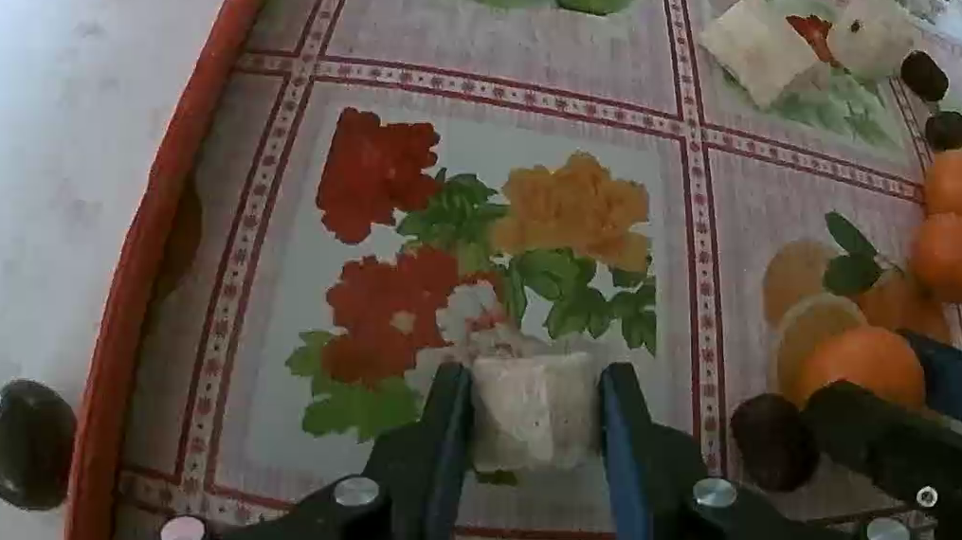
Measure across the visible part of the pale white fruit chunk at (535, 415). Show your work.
Actual size: about 2.4 cm
Edge pixels: (534, 353), (536, 471)
Apparent size = sqrt((536 - 534)^2 + (471 - 353)^2) = 118 px
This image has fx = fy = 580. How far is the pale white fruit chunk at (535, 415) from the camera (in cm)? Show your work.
Distance = focal length * actual size / apparent size = 580 * 2.4 / 118 = 11.8 cm
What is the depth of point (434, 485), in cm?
8.1
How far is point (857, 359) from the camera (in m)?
0.13
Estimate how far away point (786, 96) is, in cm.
20.1
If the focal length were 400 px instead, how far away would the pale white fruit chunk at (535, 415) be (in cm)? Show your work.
Distance = focal length * actual size / apparent size = 400 * 2.4 / 118 = 8.1 cm
